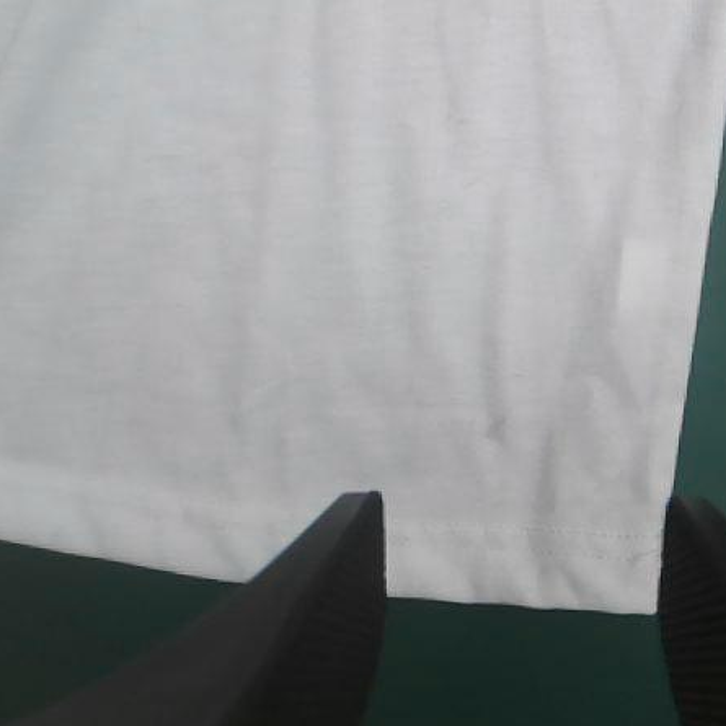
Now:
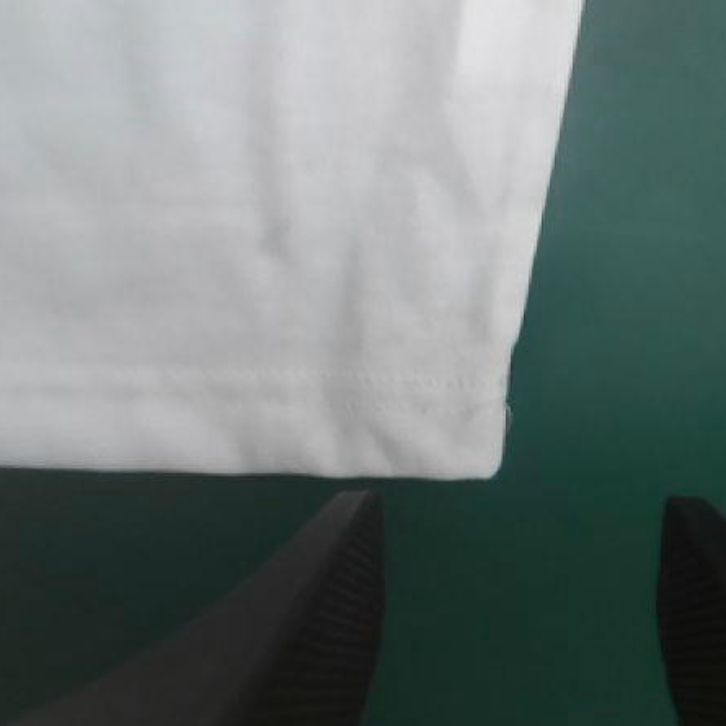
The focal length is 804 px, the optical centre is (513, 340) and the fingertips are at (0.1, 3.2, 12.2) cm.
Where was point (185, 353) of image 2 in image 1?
[437, 510]
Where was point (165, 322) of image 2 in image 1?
[425, 488]
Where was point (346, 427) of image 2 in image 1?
[544, 569]
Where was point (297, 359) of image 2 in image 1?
[511, 516]
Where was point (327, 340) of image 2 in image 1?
[531, 501]
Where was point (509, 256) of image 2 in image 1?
[660, 438]
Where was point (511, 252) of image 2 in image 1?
[661, 434]
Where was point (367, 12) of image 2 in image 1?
[558, 274]
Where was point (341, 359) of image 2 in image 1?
[541, 516]
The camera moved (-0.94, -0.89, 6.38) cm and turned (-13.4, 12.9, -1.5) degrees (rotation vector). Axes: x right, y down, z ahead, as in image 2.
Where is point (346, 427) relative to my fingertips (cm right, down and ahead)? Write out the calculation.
In image 1: (544, 569)
Lens distortion: small
Without the rotation = (544, 569) rotated by (13.4, -12.9, 1.5) degrees = (359, 375)
Disparity in y = 375 - 427 = -52 px
Pixels from centre = 375 - 340 = 35 px
Depth = (focal length * move down - pixels from centre * move ahead) / disparity = (804 * (-0.89) - 35 * 6.38) / (-52) = (-715.56 - 223.3) / (-52) = -938.86 / (-52) = 18.1 cm
Right of the camera = (x - centre x) * depth / focal length = (346 - 513) * 18.1 / 804 = -3.8 cm
Down from the camera = (y - centre y) * depth / focal length = (427 - 340) * 18.1 / 804 = 2.0 cm
From the fingertips = (right, down, depth) - fingertips = (-3.8, 2.0, 18.1) - (0.1, 3.2, 12.2) = (-3.9, -1.2, 5.9) cm
Would closing now pinch that exact spot? no
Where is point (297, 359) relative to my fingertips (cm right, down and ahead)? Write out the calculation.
In image 1: (511, 516)
Lens distortion: small
Without the rotation = (511, 516) rotated by (13.4, -12.9, 1.5) degrees = (326, 324)
Disparity in y = 324 - 359 = -35 px
Pixels from centre = 324 - 340 = -16 px
Depth = (focal length * move down - pixels from centre * move ahead) / disparity = (804 * (-0.89) - (-16) * 6.38) / (-35) = (-715.56 - (-102.08)) / (-35) = -613.48 / (-35) = 17.5 cm
Right of the camera = (x - centre x) * depth / focal length = (297 - 513) * 17.5 / 804 = -4.7 cm
Down from the camera = (y - centre y) * depth / focal length = (359 - 340) * 17.5 / 804 = 0.4 cm
From the fingertips = (right, down, depth) - fingertips = (-4.7, 0.4, 17.5) - (0.1, 3.2, 12.2) = (-4.8, -2.8, 5.3) cm
Would closing now pinch that exact spot? no
